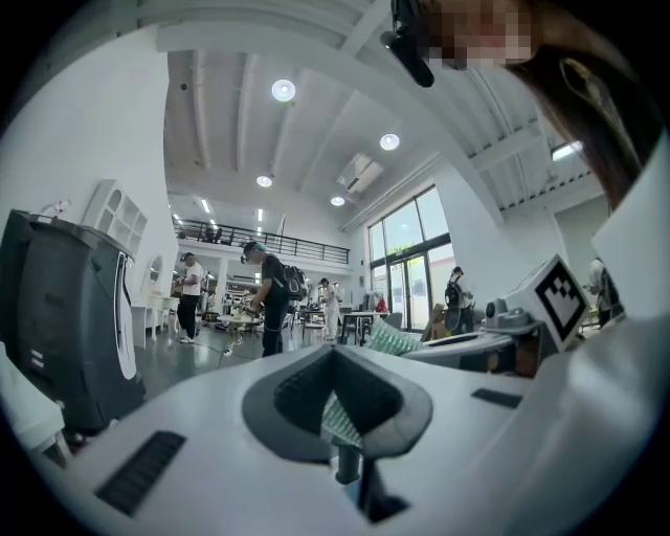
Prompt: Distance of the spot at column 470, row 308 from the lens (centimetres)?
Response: It's 223 cm away.

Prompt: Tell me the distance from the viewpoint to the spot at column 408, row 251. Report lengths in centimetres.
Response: It's about 475 cm away.

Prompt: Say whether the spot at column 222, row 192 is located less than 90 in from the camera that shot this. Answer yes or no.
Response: no

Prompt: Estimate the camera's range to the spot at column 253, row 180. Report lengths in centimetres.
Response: It's about 540 cm away.

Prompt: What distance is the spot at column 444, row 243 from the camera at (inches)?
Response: The depth is 146 in.

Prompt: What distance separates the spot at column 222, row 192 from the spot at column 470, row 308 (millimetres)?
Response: approx 7922 mm

